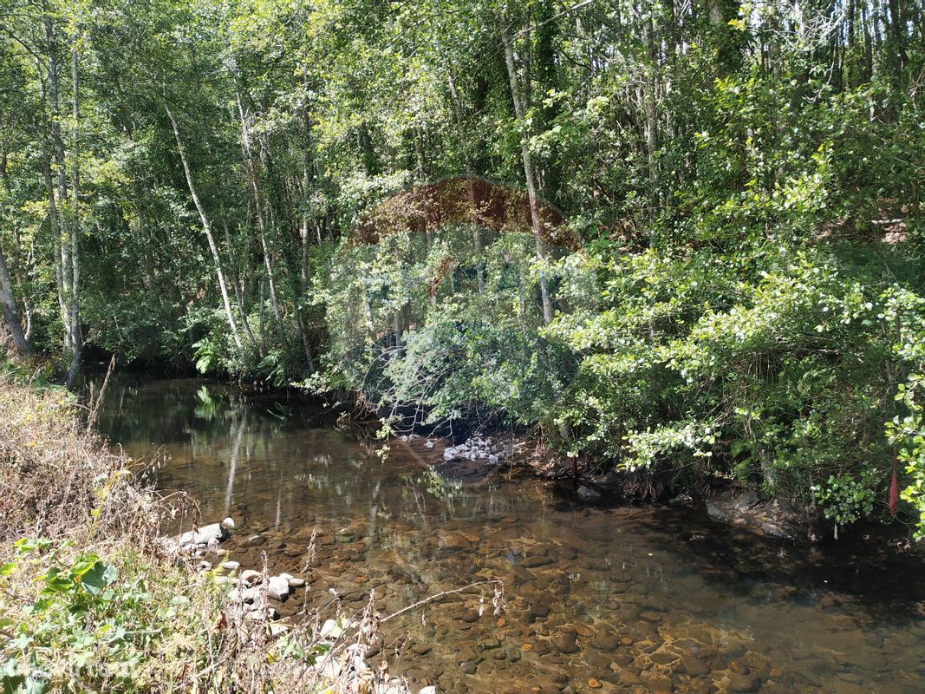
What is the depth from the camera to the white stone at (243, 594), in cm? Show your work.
Opposite edges: (228, 595), (258, 592)
Real span parallel to the image plane ~ 34.1 cm
Apparent span = sqrt((258 - 228)**2 + (595 - 592)**2) = 30 px
Focal length ~ 560 px
Depth = focal length * real span / apparent span = 560 * 34.1 / 30 = 636.5 cm
